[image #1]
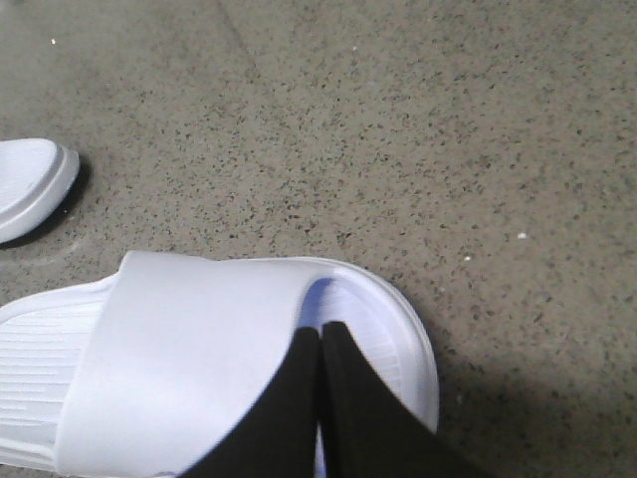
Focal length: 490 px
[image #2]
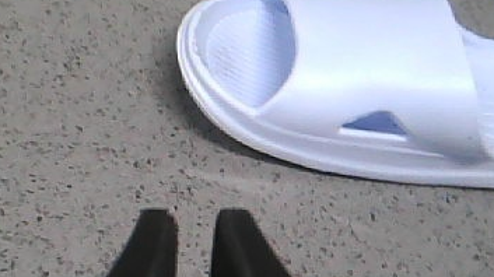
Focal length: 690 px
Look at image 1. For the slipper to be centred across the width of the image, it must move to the right.
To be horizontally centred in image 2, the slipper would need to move left.
